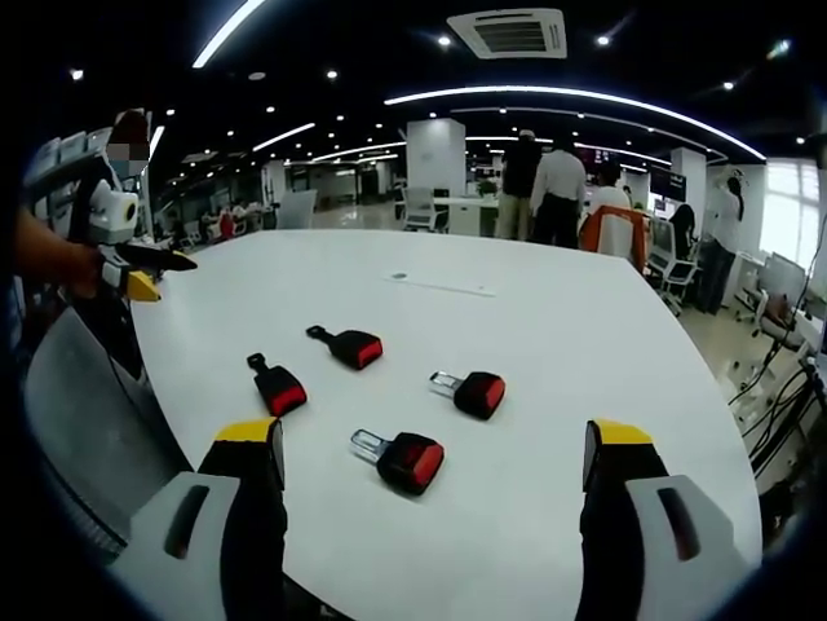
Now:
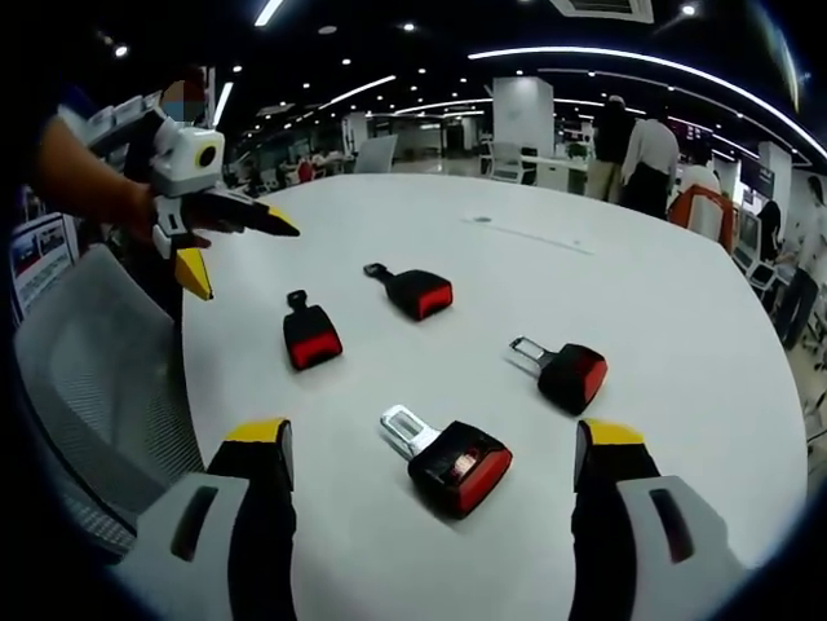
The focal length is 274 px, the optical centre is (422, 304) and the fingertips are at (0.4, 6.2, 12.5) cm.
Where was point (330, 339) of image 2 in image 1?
[297, 391]
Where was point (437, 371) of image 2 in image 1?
[380, 404]
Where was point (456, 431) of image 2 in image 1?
[403, 438]
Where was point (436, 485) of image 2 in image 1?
[399, 473]
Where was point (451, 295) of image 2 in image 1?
[381, 348]
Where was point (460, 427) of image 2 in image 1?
[405, 435]
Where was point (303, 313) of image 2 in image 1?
[267, 373]
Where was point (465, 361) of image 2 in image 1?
[399, 394]
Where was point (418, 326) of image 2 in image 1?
[359, 374]
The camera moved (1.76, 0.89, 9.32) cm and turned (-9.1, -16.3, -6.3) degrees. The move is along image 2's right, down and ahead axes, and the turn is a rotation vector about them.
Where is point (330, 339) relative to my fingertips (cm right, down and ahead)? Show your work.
In image 1: (297, 391)
Lens distortion: too large to triangulate
Depth: about 24.1 cm
Right of the camera: about -8.5 cm
Down from the camera: about 3.3 cm
From the fingertips = (right, down, depth) - fingertips = (-8.5, 3.3, 24.1) - (0.4, 6.2, 12.5) = (-8.9, -2.9, 11.6) cm
If I closed now, would that point be between the fingertips? no
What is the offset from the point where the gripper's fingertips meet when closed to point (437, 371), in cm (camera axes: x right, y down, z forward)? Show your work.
In image 1: (380, 404)
Lens distortion: too large to triangulate
Depth: about 23.8 cm
Right of the camera: about 1.4 cm
Down from the camera: about 6.0 cm
From the fingertips = (right, down, depth) - fingertips = (1.4, 6.0, 23.8) - (0.4, 6.2, 12.5) = (1.0, -0.2, 11.3) cm
If I closed now, would that point be between the fingertips? no
